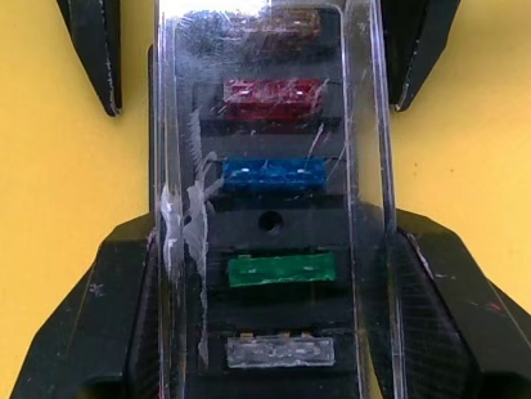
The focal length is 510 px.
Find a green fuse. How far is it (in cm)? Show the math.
Location: (250, 270)
Edges: (228, 271), (334, 268)
Apparent size = √((334 − 228)² + (271 − 268)²) = 106 px
Actual size ≈ 1.9 cm
Depth = focal length × actual size / apparent size = 510 × 1.9 / 106 = 9.1 cm
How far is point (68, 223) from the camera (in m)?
0.12
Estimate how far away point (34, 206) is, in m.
0.12
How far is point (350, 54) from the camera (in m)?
0.10
